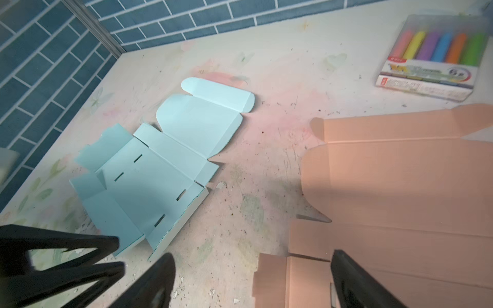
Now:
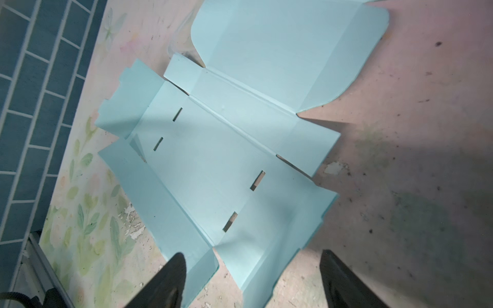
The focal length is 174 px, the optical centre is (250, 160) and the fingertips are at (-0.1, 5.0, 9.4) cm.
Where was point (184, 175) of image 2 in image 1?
[134, 195]
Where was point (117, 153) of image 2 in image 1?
[85, 182]
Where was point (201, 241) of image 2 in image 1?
[137, 234]
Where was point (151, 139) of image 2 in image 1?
[114, 173]
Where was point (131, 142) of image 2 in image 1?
[97, 174]
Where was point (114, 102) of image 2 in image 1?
[93, 147]
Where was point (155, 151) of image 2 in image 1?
[115, 182]
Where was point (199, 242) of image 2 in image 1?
[135, 235]
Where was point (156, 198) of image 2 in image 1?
[109, 211]
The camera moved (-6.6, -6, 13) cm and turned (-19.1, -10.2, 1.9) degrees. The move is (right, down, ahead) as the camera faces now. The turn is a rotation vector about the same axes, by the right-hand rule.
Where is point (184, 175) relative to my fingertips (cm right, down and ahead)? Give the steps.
Match in image 1: (134, 195)
Lens distortion: small, but non-square pixels can throw off triangulation
Depth: about 20.6 cm
Right of the camera: about -7.8 cm
Down from the camera: about 1.6 cm
From the fingertips = (right, down, depth) - fingertips = (-7.8, 1.6, 20.6) - (-0.1, 5.0, 9.4) = (-7.7, -3.4, 11.2) cm
Between the fingers? no
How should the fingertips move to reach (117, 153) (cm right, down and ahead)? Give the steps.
Match in image 1: (85, 182)
Lens distortion: small, but non-square pixels can throw off triangulation
Depth: about 22.8 cm
Right of the camera = (x - centre x) * depth / focal length = (117 - 250) * 22.8 / 174 = -17.4 cm
Down from the camera = (y - centre y) * depth / focal length = (153 - 160) * 22.8 / 174 = -0.9 cm
From the fingertips = (right, down, depth) - fingertips = (-17.4, -0.9, 22.8) - (-0.1, 5.0, 9.4) = (-17.3, -5.9, 13.4) cm
Between the fingers? no
